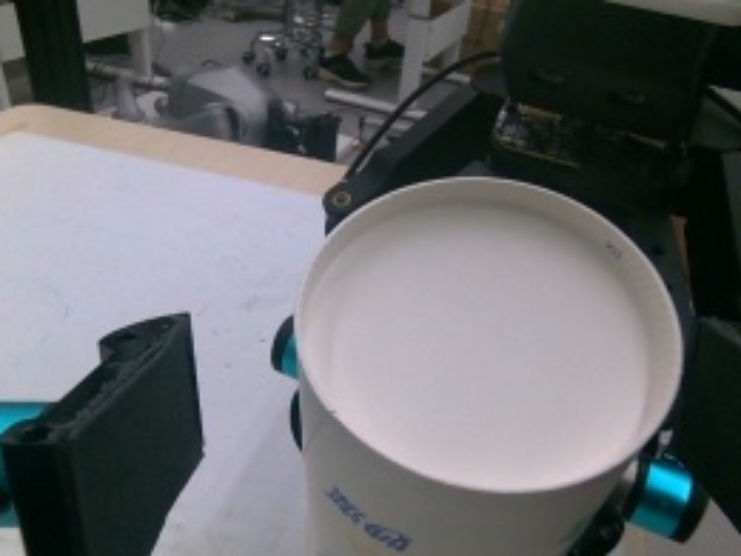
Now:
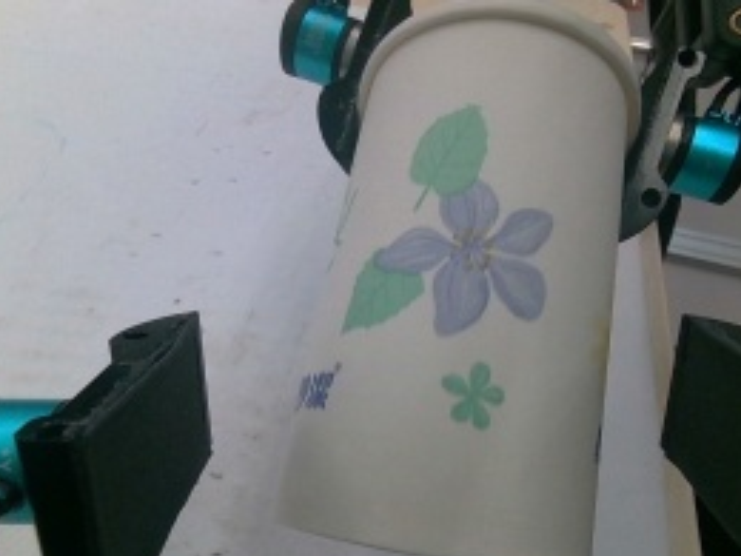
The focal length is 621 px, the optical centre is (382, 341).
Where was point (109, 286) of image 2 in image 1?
hidden
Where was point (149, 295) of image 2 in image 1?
hidden
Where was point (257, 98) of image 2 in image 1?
[260, 284]
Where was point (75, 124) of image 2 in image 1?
[82, 293]
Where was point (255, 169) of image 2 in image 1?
[250, 356]
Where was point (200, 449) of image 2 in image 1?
on the gripper
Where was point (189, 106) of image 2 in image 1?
[194, 287]
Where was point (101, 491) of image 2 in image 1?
on the gripper
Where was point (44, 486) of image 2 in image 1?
on the gripper
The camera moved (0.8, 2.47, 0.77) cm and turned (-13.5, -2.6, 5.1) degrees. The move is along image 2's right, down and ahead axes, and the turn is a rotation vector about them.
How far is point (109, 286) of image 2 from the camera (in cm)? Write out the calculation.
Same point in image 1: hidden, so can't triangulate
Depth by eye ≈ 26.8 cm
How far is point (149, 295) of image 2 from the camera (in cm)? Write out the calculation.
Same point in image 1: hidden, so can't triangulate
Depth by eye ≈ 26.6 cm
